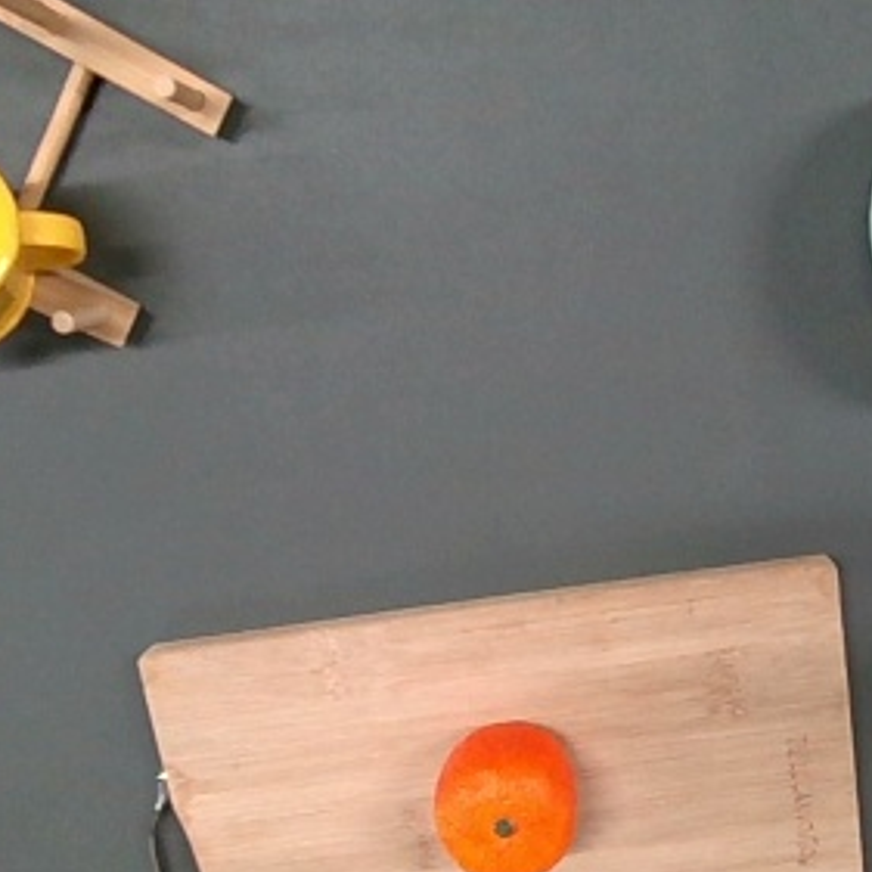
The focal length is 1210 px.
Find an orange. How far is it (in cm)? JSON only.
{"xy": [507, 789], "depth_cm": 52.5}
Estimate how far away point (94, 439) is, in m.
0.554
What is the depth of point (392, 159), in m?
0.524
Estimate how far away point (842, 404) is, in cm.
55.1
